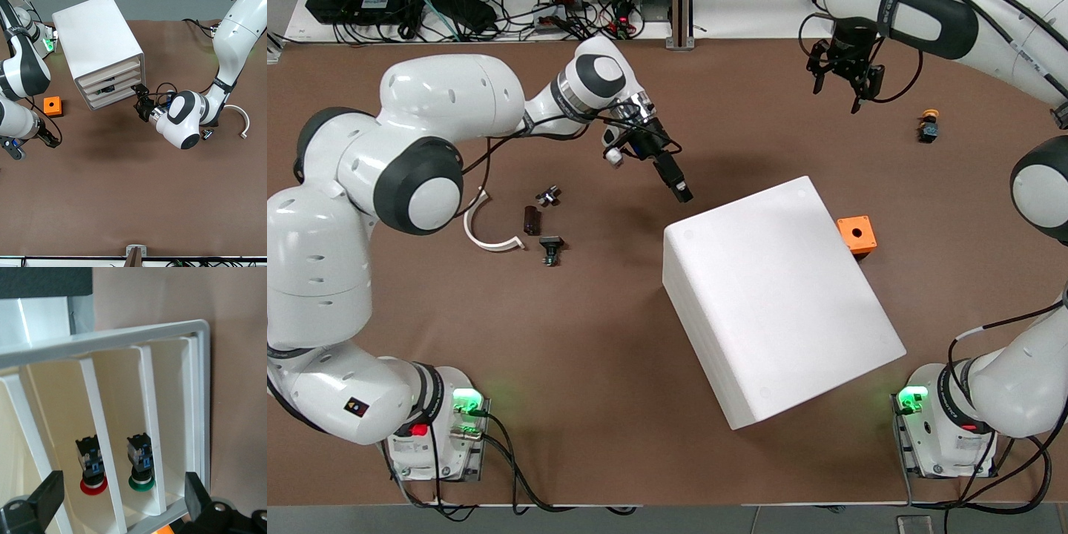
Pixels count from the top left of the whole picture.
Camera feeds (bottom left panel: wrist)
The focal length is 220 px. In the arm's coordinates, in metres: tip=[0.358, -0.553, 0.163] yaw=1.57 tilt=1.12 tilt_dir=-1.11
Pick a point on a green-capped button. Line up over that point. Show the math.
Green-capped button: pixel (141, 478)
Going straight down, the gripper lands at: (263, 421)
Gap right in the picture ≈ -0.080 m
Gap up in the picture ≈ -0.104 m
Picture right, in the arm's axes = (cos(yaw), sin(yaw)) = (cos(1.57), sin(1.57)) = (0.001, 1.000)
Picture up, in the arm's axes = (-sin(yaw), cos(yaw)) = (-1.000, 0.001)
Move = gap right × picture right + gap up × picture up = -0.080 × (0.001, 1.000) + (-0.104) × (-1.000, 0.001) = (0.104, -0.080) m
Target = tip + move = (0.358, -0.553) + (0.104, -0.080) = (0.462, -0.633) m
Distance to move = √(0.104² + (-0.080)²) = 0.131 m
Already lined up (within 0.02 m)? 0.131 ≥ 0.02, so no
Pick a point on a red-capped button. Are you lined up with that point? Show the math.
Red-capped button: pixel (92, 480)
Going straight down, the gripper lands at: (263, 421)
Gap right in the picture ≈ -0.099 m
Gap up in the picture ≈ -0.092 m
Picture right, in the arm's axes = (cos(yaw), sin(yaw)) = (cos(1.57), sin(1.57)) = (0.001, 1.000)
Picture up, in the arm's axes = (-sin(yaw), cos(yaw)) = (-1.000, 0.001)
Move = gap right × picture right + gap up × picture up = -0.099 × (0.001, 1.000) + (-0.092) × (-1.000, 0.001) = (0.092, -0.099) m
Target = tip + move = (0.358, -0.553) + (0.092, -0.099) = (0.450, -0.652) m
Distance to move = √(0.092² + (-0.099)²) = 0.135 m
Lined up (within 0.02 m)? 0.135 ≥ 0.02, so no
